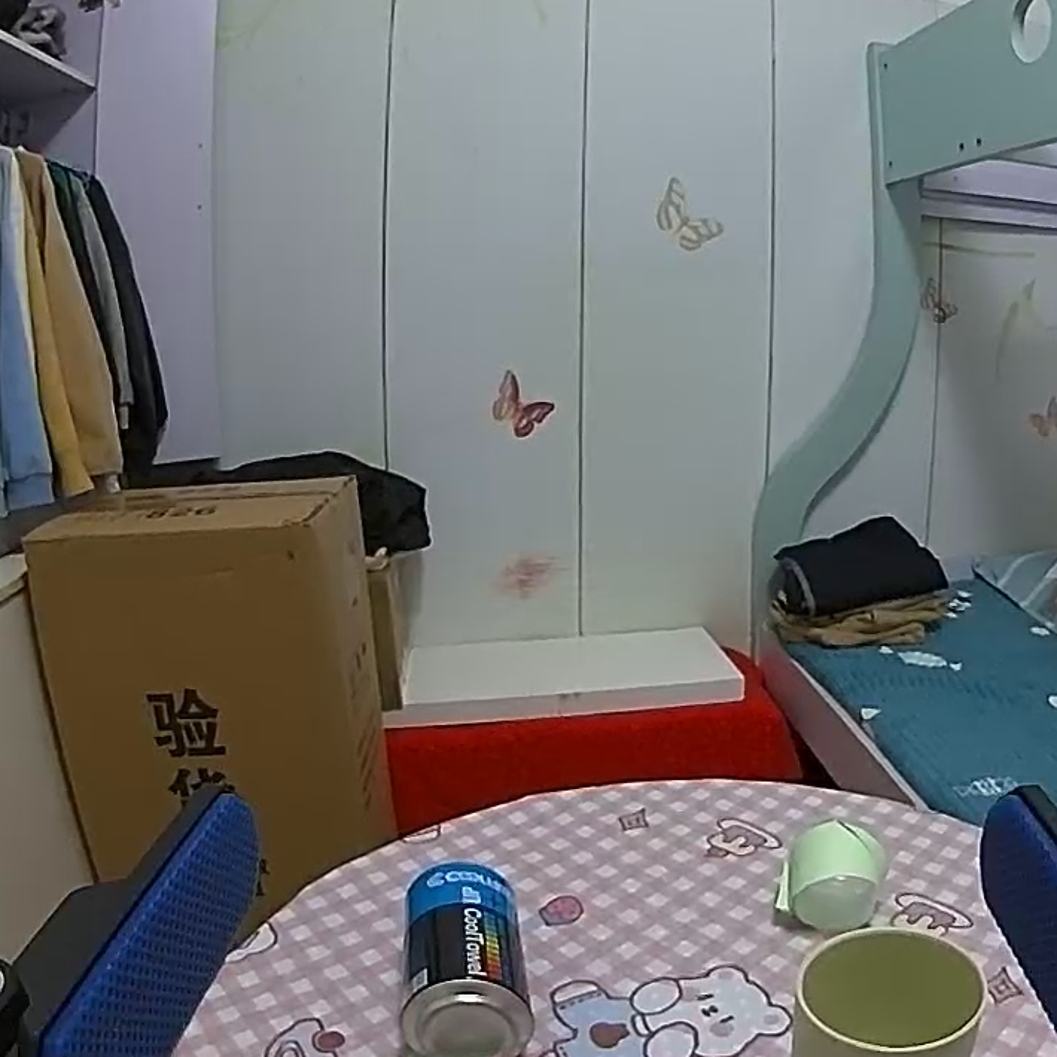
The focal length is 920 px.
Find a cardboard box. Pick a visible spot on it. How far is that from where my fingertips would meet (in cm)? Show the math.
Where the fingertips would meet: at (617, 773), depth ≈ 13.1 cm
Cardboard box: at (390, 593), depth ≈ 156.3 cm
Forward = object depth - fingertip depth = 156.3 - 13.1 = 143.2 cm
Right of the fingertips ≈ -39.9 cm
Down from the fingertips ≈ 6.7 cm
Straight-line distance = sqrt(forward^2 + right^2 + down^2) = sqrt(143.2^2 + (-39.9)^2 + 6.7^2) = 148.8 cm
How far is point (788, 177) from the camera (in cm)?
181.7
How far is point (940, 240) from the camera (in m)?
1.886
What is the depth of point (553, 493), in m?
1.894
